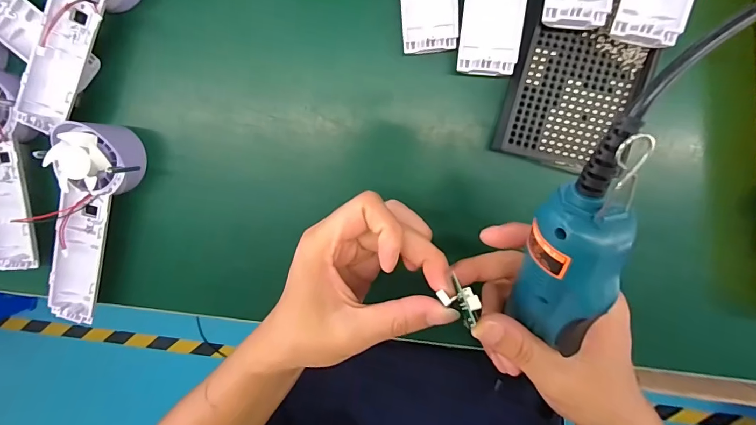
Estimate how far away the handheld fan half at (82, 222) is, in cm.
33.3
